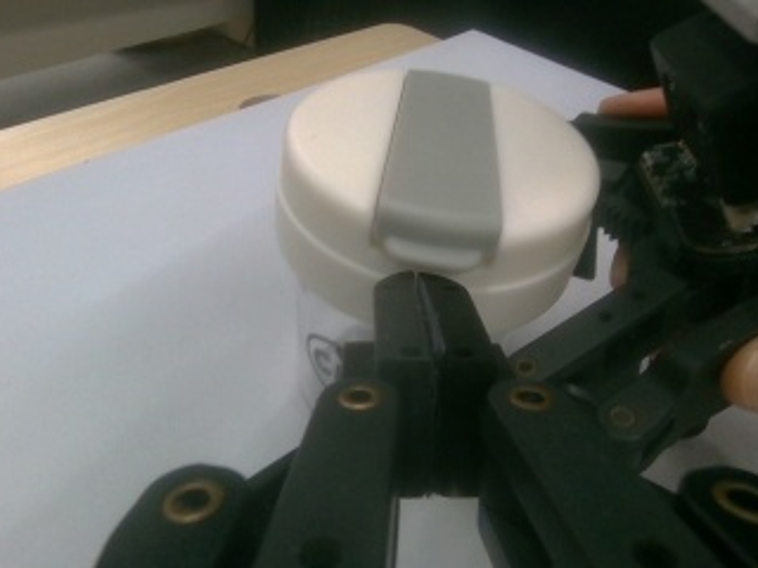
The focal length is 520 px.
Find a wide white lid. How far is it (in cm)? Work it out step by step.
Pixel: (380, 133)
Edge pixels: (281, 185), (590, 213)
Apparent size = √((590 - 281)² + (213 - 185)²) = 310 px
Actual size ≈ 6.3 cm
Depth = focal length × actual size / apparent size = 520 × 6.3 / 310 = 10.6 cm
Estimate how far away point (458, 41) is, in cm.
49.0
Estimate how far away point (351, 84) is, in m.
0.13
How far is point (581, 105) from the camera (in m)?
0.42
